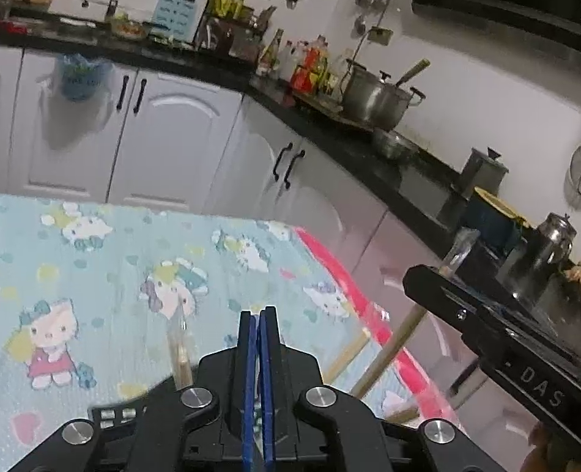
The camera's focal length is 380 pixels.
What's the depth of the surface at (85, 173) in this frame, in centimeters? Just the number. 124.1
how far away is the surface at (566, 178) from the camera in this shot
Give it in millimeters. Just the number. 892
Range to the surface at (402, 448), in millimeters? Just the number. 70
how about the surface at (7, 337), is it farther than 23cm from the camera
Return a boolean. true
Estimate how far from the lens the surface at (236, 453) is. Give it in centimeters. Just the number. 6.7
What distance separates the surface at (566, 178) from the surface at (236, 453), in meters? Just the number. 1.196
